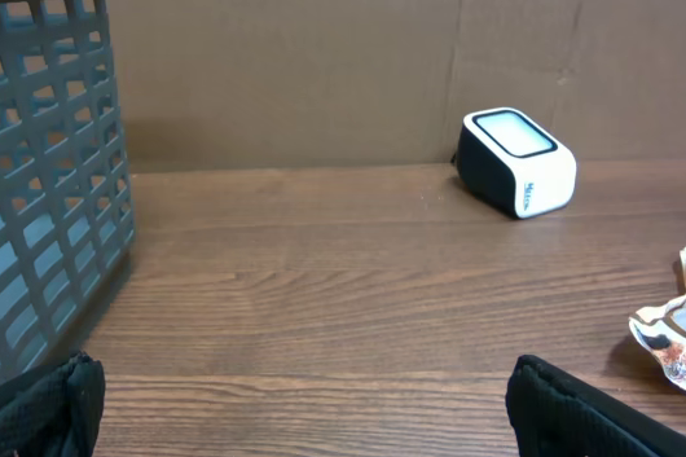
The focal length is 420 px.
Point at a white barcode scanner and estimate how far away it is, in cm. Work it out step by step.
Pixel: (513, 161)
Endpoints: (461, 132), (571, 195)
Size in the image = sqrt((571 - 461)^2 + (195 - 132)^2) = 127 px
Actual size: about 14.2 cm
Distance from the camera = focal length * actual size / size in the image = 420 * 14.2 / 127 = 47.0 cm
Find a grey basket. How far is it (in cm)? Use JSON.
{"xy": [7, 212], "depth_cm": 22.8}
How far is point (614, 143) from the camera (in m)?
0.58
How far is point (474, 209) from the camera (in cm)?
49.4
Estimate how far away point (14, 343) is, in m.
0.24
